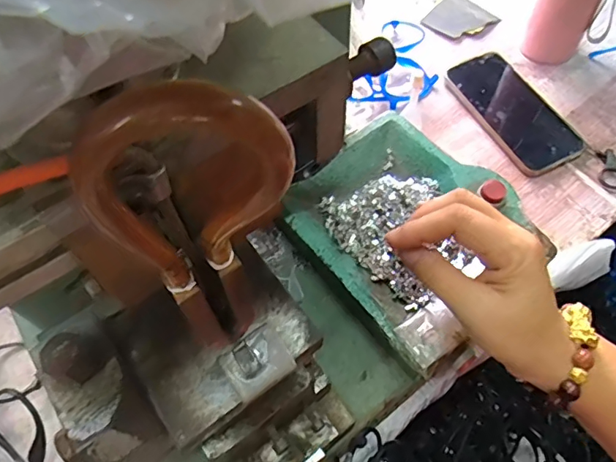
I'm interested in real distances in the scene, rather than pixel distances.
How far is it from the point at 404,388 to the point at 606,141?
0.354 metres

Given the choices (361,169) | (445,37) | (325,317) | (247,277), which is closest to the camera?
(247,277)

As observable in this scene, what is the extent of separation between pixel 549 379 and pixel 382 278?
0.128 metres

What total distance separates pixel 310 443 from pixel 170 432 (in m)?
0.125

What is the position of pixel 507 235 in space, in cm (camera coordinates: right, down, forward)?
(11.6, 0.2, 28.8)

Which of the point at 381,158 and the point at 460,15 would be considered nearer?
the point at 381,158

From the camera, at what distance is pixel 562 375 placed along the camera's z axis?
30.1 centimetres

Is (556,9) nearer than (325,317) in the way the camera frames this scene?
No

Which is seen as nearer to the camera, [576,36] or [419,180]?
[419,180]

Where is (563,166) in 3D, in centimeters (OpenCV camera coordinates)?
(26.2, -6.7, 49.8)

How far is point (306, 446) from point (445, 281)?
13.5 centimetres

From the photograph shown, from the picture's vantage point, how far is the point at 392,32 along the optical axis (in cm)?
59.5

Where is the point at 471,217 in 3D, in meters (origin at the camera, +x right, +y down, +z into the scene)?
(0.095, -0.008, 0.286)

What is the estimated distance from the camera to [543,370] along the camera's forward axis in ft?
0.988

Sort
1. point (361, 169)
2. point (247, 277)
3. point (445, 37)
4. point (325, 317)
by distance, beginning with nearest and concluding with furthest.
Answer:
point (247, 277) → point (325, 317) → point (361, 169) → point (445, 37)

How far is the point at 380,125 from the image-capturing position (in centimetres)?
44.2

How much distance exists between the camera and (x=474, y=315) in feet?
0.964

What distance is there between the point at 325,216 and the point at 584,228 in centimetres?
25.1

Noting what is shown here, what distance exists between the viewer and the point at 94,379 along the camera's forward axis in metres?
0.227

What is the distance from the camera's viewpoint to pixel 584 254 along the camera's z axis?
44.5 cm

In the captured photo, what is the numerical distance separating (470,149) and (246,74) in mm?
426

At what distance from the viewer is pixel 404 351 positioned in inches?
13.61

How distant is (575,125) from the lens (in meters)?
0.522
